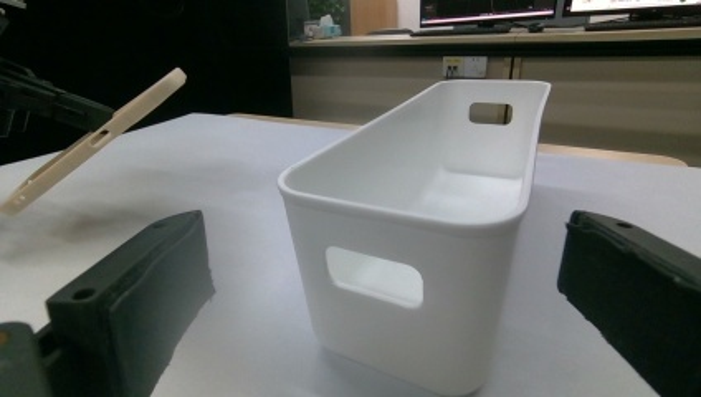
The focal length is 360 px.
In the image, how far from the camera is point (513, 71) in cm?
136.8

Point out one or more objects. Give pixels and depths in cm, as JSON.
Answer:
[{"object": "bin", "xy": [414, 248], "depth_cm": 12.4}, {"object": "case", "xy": [100, 138], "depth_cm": 28.4}]

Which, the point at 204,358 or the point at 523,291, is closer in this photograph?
the point at 204,358

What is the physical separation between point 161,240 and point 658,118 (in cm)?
160.3

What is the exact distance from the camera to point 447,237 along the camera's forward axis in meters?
0.115

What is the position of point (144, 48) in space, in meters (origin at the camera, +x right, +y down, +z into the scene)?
(-0.828, -0.601, 1.439)

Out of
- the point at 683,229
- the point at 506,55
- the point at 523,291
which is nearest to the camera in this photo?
the point at 523,291

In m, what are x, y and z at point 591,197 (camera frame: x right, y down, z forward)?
(0.219, 0.000, 0.324)

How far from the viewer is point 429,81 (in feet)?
4.977

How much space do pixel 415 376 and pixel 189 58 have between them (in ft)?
5.768

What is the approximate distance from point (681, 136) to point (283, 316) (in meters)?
1.551

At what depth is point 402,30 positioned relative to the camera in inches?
80.33

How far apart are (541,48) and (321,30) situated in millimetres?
1275

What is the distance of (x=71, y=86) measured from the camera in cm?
123.9

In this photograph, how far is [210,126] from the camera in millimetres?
626

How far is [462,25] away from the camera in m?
1.702

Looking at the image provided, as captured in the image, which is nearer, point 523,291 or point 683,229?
point 523,291

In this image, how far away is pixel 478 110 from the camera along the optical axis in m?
1.490
